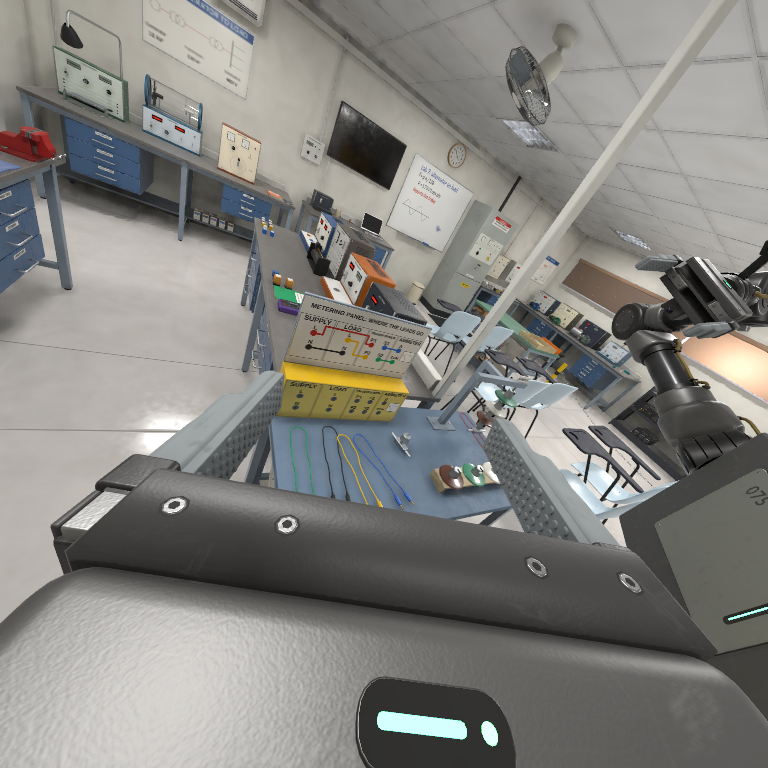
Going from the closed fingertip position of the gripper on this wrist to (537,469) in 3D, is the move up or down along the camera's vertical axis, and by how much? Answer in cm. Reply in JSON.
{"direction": "down", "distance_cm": 1.9}

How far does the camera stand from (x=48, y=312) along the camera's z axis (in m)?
1.795

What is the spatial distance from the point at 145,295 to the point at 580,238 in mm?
7775

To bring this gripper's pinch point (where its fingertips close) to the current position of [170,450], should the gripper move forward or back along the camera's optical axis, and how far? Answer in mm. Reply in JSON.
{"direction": "back", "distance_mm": 71}

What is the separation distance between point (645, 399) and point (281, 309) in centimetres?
631.9

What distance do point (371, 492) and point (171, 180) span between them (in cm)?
460.9

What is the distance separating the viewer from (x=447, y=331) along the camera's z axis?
3171 mm

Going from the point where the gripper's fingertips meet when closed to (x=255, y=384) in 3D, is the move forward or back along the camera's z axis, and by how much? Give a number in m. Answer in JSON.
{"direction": "back", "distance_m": 0.026}

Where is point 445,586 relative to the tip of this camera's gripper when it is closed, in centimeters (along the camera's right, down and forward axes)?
(0.8, 2.1, -10.1)

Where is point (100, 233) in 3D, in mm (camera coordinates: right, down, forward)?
(-2669, -1417, 2700)

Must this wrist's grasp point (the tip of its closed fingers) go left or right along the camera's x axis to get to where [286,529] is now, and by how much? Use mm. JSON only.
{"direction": "left", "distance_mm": 21}

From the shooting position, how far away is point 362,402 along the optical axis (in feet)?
3.532

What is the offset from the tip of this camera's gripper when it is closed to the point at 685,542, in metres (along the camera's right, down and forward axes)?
(0.446, 0.221, 0.274)

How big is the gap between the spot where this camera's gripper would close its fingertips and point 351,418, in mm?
982

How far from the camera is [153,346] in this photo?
1958 mm

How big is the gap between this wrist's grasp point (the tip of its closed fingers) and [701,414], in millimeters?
747

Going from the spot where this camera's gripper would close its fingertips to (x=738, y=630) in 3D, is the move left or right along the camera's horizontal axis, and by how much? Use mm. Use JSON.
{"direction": "right", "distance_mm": 383}

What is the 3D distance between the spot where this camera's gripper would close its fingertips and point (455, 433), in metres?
1.291

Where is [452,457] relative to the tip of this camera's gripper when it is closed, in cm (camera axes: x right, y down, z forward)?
(29.1, 29.9, 107.5)

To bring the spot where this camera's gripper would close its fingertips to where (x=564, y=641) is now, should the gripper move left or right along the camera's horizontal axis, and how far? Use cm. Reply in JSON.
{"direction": "right", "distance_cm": 2.7}
